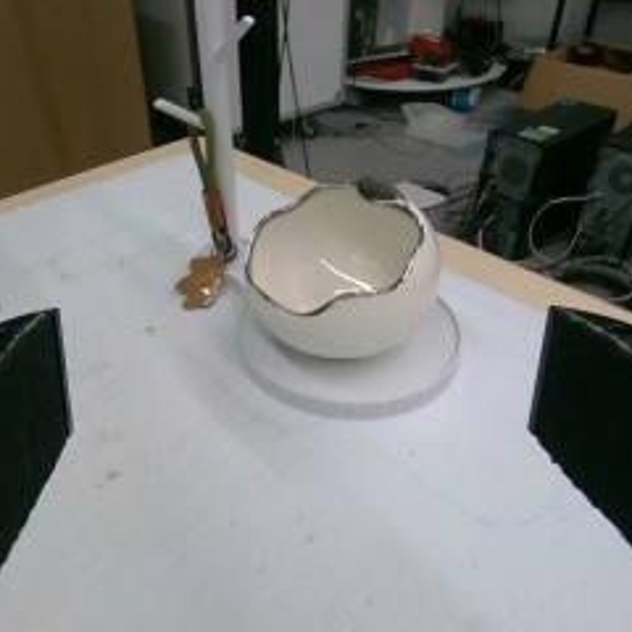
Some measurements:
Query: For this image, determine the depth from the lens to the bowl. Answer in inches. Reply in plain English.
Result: It's about 16.9 inches away.
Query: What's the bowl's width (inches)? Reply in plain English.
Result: Around 4.9 inches across.
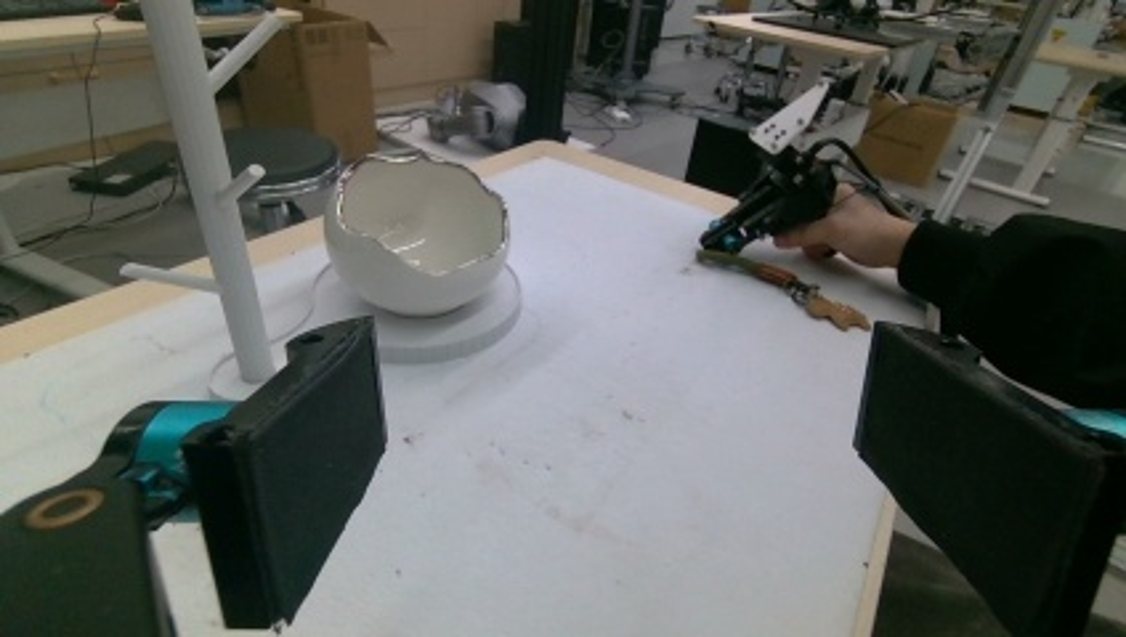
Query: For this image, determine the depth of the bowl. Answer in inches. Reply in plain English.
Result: It's about 18.6 inches away.
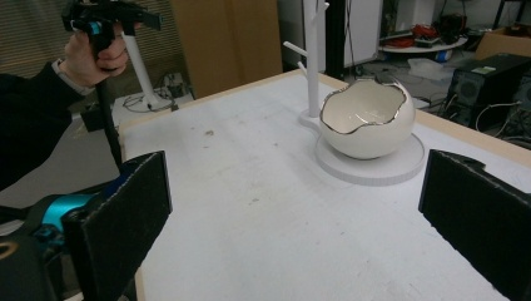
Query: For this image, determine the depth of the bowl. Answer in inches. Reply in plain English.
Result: It's about 17.0 inches away.
